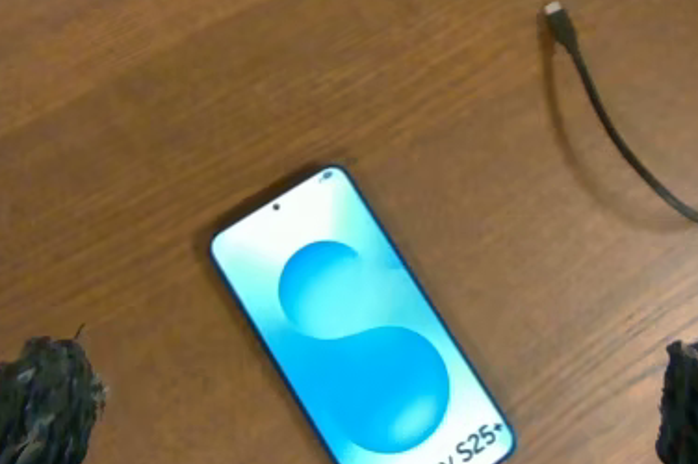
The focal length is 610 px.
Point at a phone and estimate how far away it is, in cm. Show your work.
Pixel: (394, 398)
Endpoints: (293, 391), (430, 304)
Size in the image = sqrt((430 - 293)^2 + (391 - 304)^2) = 162 px
Actual size ≈ 7.4 cm
Depth = focal length * actual size / size in the image = 610 * 7.4 / 162 = 27.9 cm
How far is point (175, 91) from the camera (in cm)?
30.3
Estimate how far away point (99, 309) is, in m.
0.277
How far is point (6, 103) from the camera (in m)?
0.293
